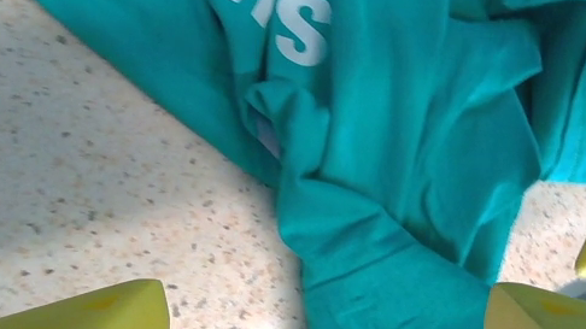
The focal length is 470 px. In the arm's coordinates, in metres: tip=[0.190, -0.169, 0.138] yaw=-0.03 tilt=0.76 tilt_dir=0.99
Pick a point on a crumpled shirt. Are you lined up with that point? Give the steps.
Crumpled shirt: at (392, 86)
Spot straight below the gripper: (198, 251)
Error right in the picture ≈ 0.074 m
Error up in the picture ≈ 0.072 m
Picture right, in the arm's axes = (cos(yaw), sin(yaw)) = (cos(-0.03), sin(-0.03)) = (1.000, -0.030)
Picture up, in the arm's axes = (-sin(yaw), cos(yaw)) = (0.030, 1.000)
Move = error right * picture right + error up * picture up = 0.074 * (1.000, -0.030) + 0.072 * (0.030, 1.000) = (0.076, 0.070) m
Goal = tip + move = (0.190, -0.169) + (0.076, 0.070) = (0.266, -0.099) m
Distance to move = sqrt(0.076^2 + 0.070^2) = 0.103 m
Lined up (within 0.02 m)? 0.103 >= 0.02, so no
